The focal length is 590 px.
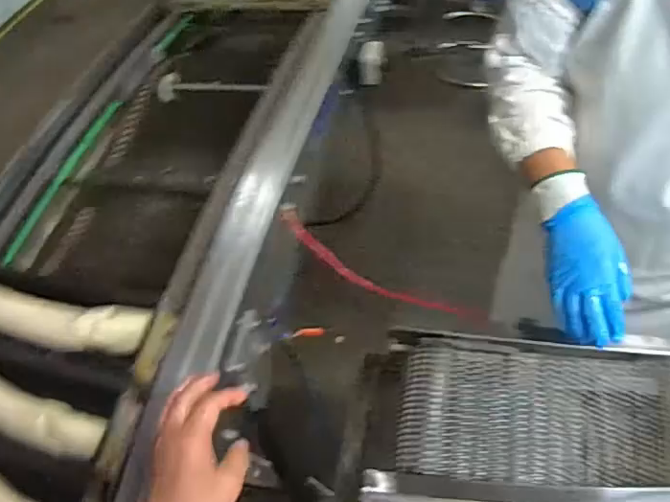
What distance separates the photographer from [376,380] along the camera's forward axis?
783 millimetres

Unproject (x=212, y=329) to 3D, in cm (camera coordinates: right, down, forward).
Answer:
(-14.0, 8.9, 65.9)

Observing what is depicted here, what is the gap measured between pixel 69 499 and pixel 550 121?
0.640 meters

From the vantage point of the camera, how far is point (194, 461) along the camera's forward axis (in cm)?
44.7

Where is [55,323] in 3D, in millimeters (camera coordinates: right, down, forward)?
(-326, 84, 626)

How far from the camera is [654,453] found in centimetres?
54.4

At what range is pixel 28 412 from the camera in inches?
20.77

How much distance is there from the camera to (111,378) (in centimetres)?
56.1

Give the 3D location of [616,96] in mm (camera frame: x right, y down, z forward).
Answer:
(314, -176, 595)

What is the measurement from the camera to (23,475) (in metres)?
0.482

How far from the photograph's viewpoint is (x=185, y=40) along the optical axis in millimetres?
1218

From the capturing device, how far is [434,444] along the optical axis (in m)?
0.589

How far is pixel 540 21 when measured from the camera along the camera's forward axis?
0.614m
